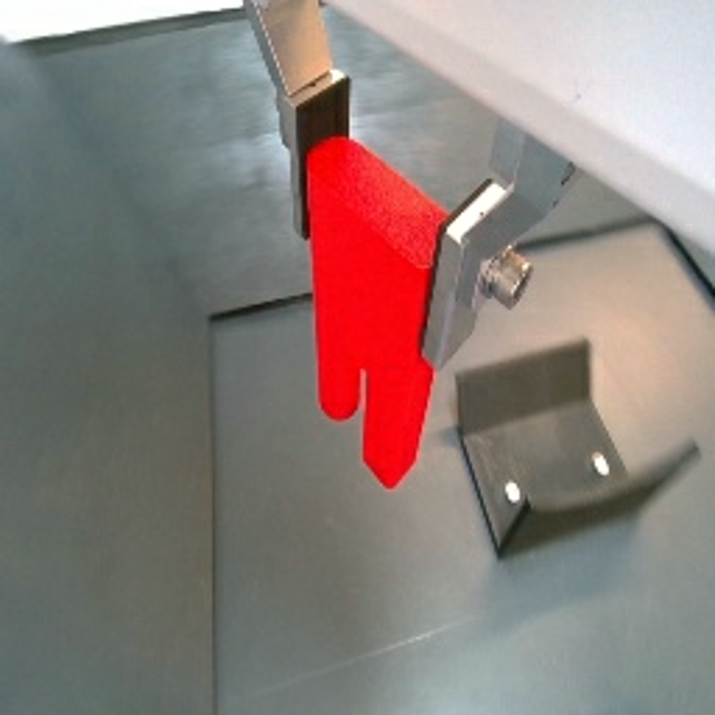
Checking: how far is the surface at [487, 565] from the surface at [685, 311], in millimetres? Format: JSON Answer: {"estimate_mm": 294}
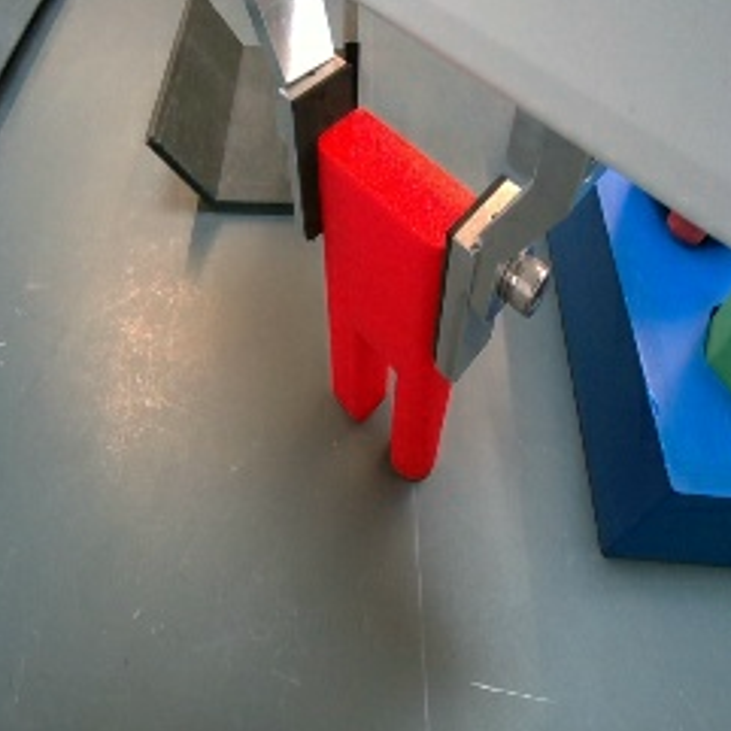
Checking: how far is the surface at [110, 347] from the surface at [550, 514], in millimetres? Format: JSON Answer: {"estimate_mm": 207}
